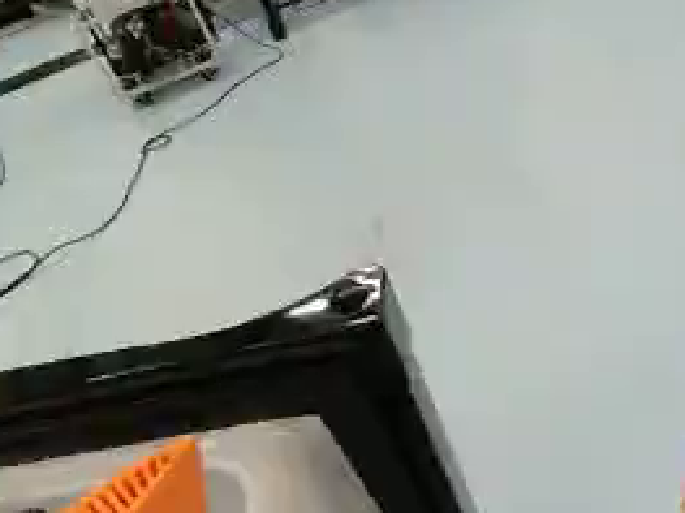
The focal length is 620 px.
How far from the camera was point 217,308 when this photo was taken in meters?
1.735

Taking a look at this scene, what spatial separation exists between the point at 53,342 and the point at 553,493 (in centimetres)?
144.9

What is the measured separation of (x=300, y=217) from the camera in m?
2.001

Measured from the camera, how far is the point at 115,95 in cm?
353.4

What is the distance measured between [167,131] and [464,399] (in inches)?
82.90

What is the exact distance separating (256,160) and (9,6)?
169.16 inches

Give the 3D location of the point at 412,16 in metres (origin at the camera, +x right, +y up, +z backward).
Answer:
(0.358, 1.154, -3.133)

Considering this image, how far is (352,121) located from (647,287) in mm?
1411

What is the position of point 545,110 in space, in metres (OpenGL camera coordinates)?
(0.677, 0.482, -2.036)

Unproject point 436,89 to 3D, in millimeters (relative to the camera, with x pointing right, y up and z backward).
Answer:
(367, 628, -2416)

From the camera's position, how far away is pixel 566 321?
4.233 ft

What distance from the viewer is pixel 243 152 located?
2498 millimetres

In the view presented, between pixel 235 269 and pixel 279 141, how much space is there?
2.505ft

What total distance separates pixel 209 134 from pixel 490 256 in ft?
5.148

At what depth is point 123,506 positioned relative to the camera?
0.494 ft

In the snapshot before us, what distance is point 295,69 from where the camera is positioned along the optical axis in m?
3.045

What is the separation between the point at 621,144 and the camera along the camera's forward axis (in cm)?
174.5

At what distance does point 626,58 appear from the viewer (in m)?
2.136
